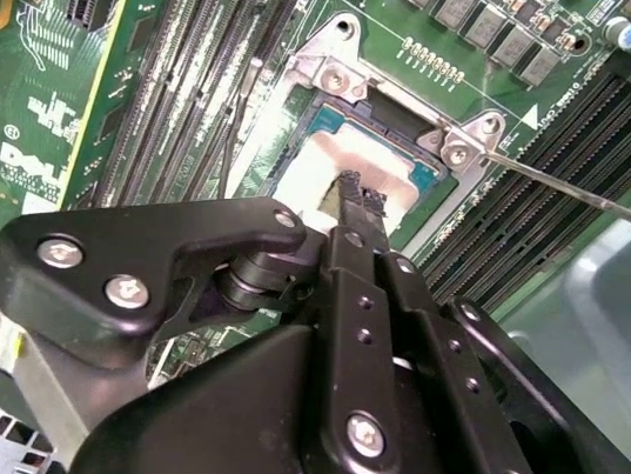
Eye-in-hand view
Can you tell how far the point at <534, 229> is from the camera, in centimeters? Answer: 16.9 cm
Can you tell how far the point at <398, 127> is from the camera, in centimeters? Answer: 15.3 cm
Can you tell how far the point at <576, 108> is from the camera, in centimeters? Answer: 14.5 cm
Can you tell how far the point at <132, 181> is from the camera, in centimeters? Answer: 16.6 cm
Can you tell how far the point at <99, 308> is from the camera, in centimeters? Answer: 6.5 cm
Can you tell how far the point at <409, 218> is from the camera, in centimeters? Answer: 17.2 cm
